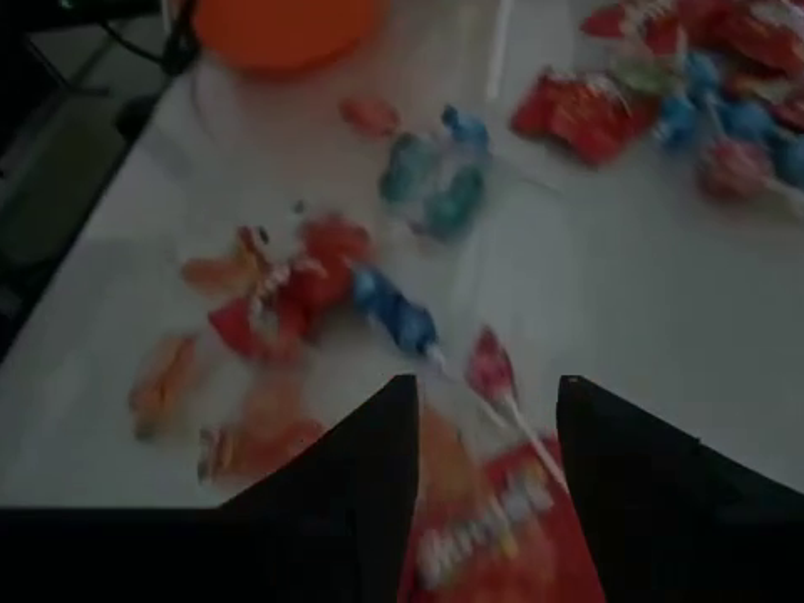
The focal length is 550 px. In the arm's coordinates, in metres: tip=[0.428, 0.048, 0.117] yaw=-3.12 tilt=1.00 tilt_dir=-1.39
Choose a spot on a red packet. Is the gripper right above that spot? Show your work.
Red packet: at (488, 528)
Where the gripper would land: (544, 528)
Error right in the image ≈ -0.020 m
Error up in the image ≈ 0.001 m
Image right, in the arm's axes = (cos(yaw), sin(yaw)) = (cos(-3.12), sin(-3.12)) = (-1.000, -0.022)
Image up, in the arm's axes = (-sin(yaw), cos(yaw)) = (0.022, -1.000)
Move = error right × image right + error up × image up = -0.020 × (-1.000, -0.022) + 0.001 × (0.022, -1.000) = (0.020, -0.001) m
Target = tip + move = (0.428, 0.048) + (0.020, -0.001) = (0.448, 0.047) m
Length of the move = √(0.020² + (-0.001)²) = 0.02002 m
Lined up (within 0.02 m)? 0.02002 ≥ 0.02, so no
